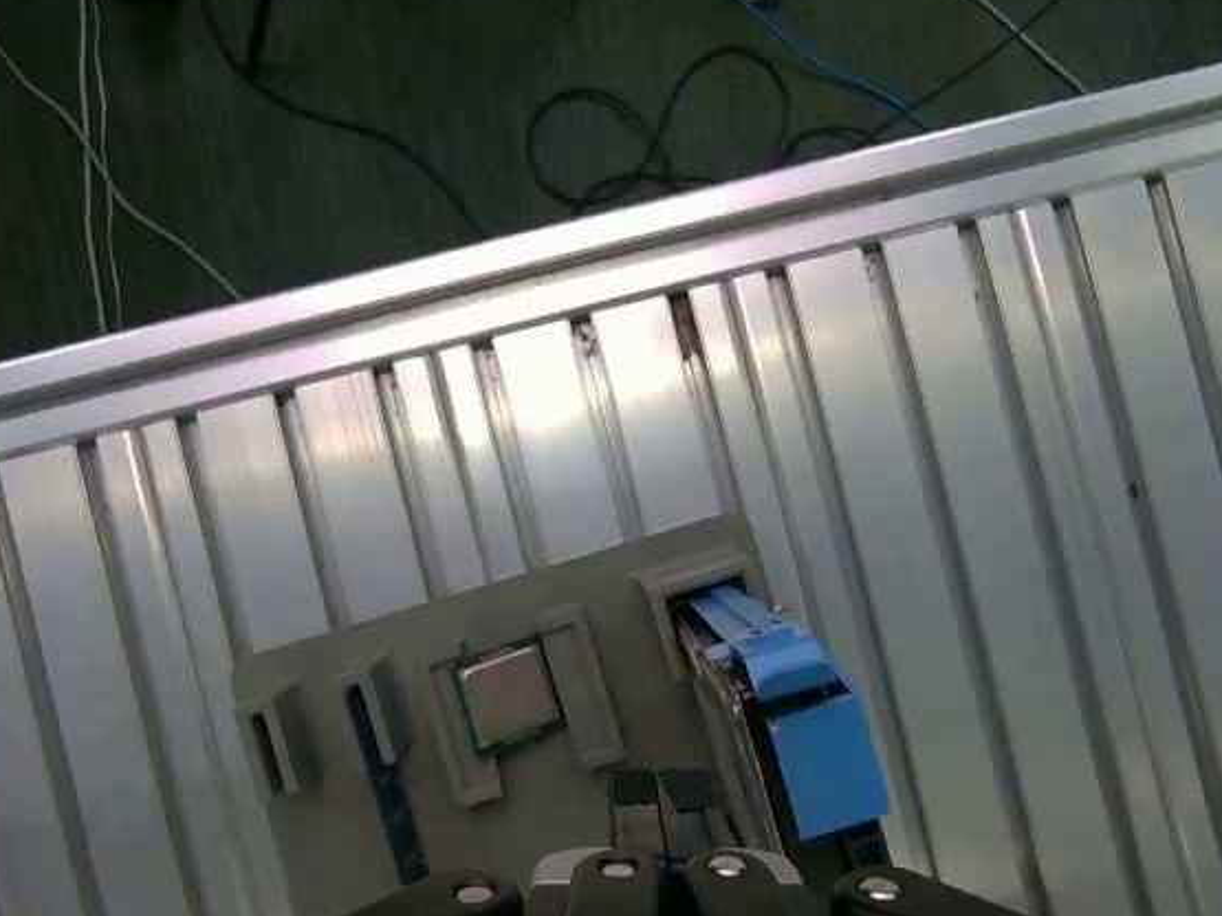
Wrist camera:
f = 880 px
The small silver chip or the blue bracket: which one is nearer the camera?
Answer: The blue bracket
How much is the width of the small silver chip in inches?
Answer: Approx. 1.3 inches
Can you measure the blue bracket at x=809, y=703 to the small silver chip at x=509, y=699 in inches?
Answer: Approx. 6.4 inches
